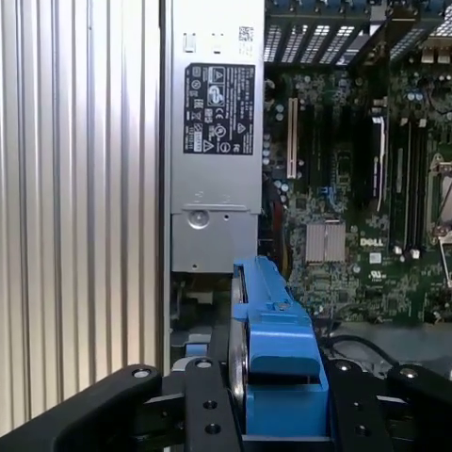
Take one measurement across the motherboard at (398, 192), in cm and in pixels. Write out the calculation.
Real size ≈ 28.6 cm
Opposite edges: (398, 66), (398, 322)
Apparent size = 322 - 66 = 256 px
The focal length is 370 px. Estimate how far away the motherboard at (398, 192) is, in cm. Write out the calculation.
Distance = focal length * real size / apparent size = 370 * 28.6 / 256 = 41.3 cm
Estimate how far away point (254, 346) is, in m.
0.107
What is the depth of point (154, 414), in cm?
10.4
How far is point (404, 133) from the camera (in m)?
0.402
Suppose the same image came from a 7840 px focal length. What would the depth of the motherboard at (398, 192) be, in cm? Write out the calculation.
Distance = focal length * real size / apparent size = 7840 * 28.6 / 256 = 875.9 cm
